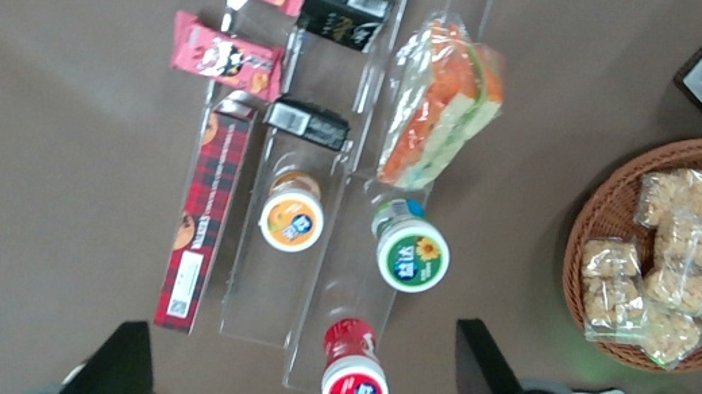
Locate the sandwich and estimate the distance from the camera (cm).
(440, 104), 37.1 centimetres

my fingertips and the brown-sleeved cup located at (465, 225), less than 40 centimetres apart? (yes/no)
This image doesn't seem to have a brown-sleeved cup in it.

